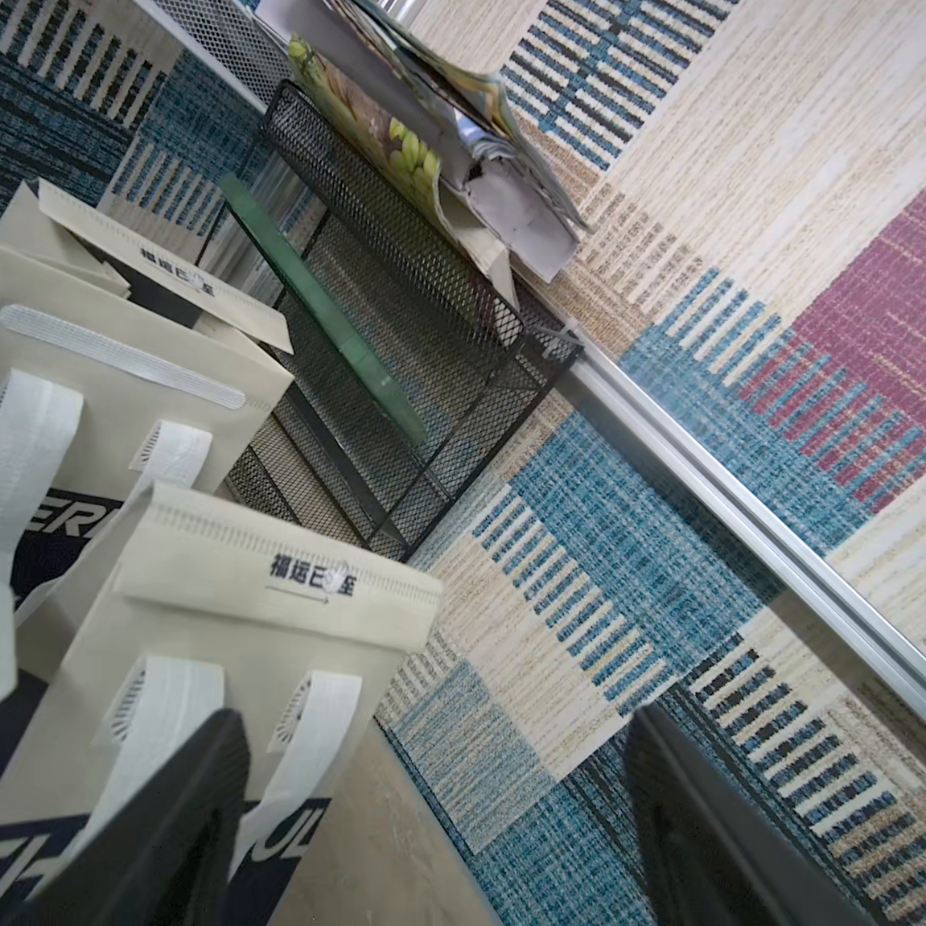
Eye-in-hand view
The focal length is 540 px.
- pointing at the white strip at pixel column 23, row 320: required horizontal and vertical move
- left 14.7 cm / up 3.7 cm
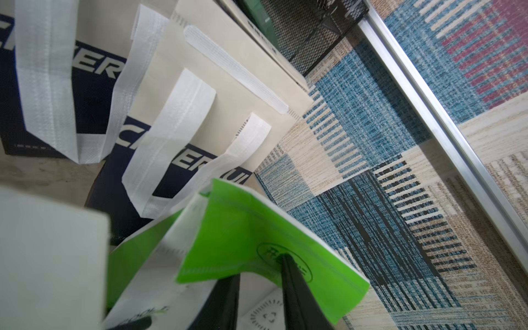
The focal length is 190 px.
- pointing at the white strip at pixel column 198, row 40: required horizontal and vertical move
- left 4.1 cm / up 10.0 cm
